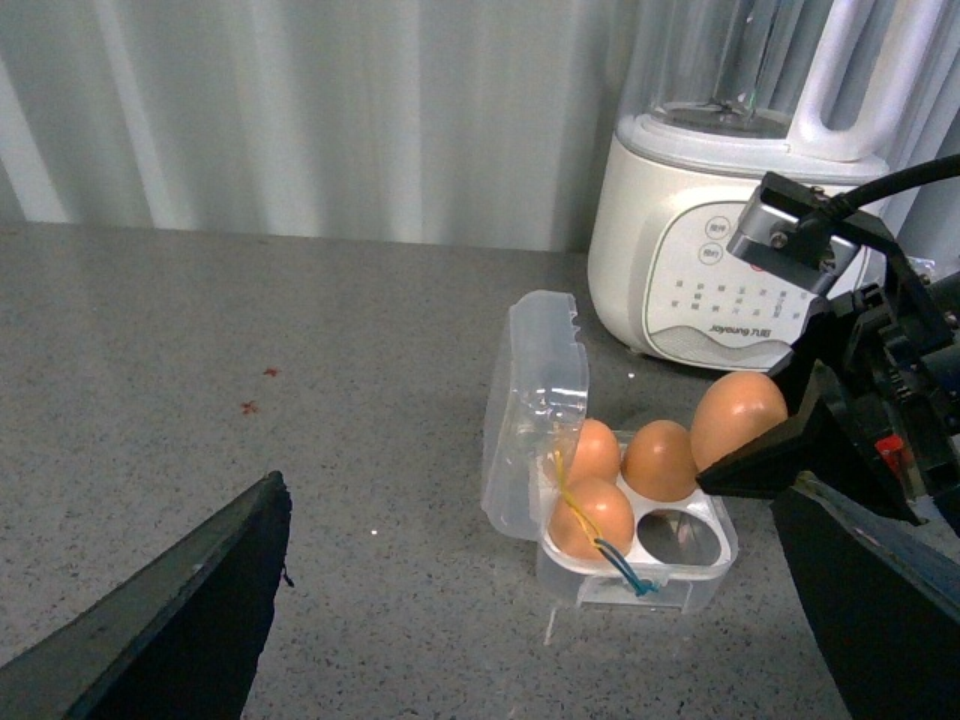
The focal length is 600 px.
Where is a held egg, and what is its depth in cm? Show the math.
Position in the image: (740, 420)
Opposite edges: (690, 439), (775, 384)
Apparent size = √((775 − 690)² + (439 − 384)²) = 101 px
Actual size ≈ 4.7 cm
Distance = focal length × actual size ÷ apparent size = 600 × 4.7 ÷ 101 = 27.9 cm
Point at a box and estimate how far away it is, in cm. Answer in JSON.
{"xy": [600, 578], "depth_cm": 28.7}
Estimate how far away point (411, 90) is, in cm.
62.5
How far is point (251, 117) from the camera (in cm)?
64.0
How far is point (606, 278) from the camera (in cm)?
49.4
